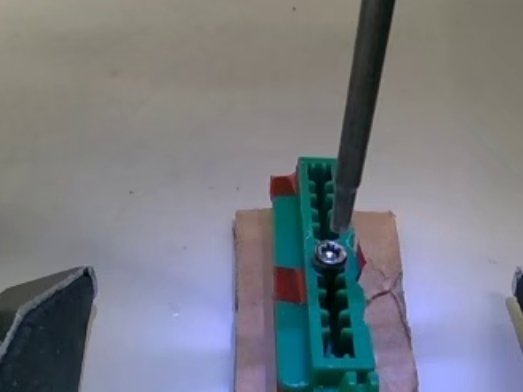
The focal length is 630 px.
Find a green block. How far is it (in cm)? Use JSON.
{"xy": [323, 338], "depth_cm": 8.9}
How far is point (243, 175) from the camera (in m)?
0.13
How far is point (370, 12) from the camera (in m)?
0.07
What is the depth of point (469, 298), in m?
0.11
